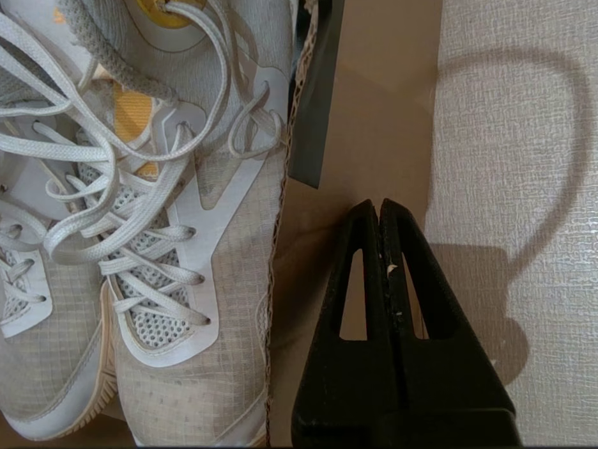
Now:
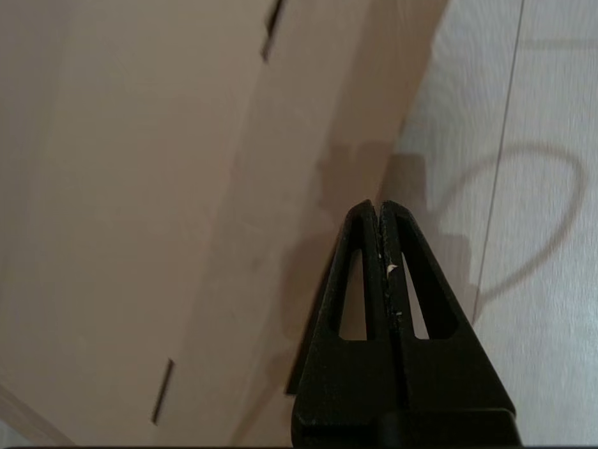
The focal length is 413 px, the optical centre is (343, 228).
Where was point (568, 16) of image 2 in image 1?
out of view
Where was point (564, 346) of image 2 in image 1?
[562, 323]
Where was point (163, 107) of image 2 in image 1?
out of view
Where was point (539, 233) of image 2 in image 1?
[487, 168]
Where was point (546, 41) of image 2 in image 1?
out of view
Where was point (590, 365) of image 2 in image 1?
out of view
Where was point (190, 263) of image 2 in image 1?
out of view
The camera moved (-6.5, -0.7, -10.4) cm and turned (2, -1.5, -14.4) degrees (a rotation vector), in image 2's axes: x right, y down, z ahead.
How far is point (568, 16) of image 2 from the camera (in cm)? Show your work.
Same point in image 1: out of view, so can't triangulate
Estimated depth ≈ 30.1 cm
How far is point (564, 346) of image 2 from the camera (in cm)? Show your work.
Same point in image 1: (562, 323)
Lens distortion: small
With the camera's turn undone = (562, 323) rotated by (-2, 1.5, 14.4) degrees = (545, 394)
Shift in y = 394 - 346 = 48 px
Pixels from centre = 394 - 228 = 166 px
Depth = (focal length · move down - pixels from centre · move ahead) / shift = (413 · (-0.7) - 166 · (-10.4)) / 48 = (-289.1 - (-1726.4)) / 48 = 1437.3 / 48 = 29.9 cm
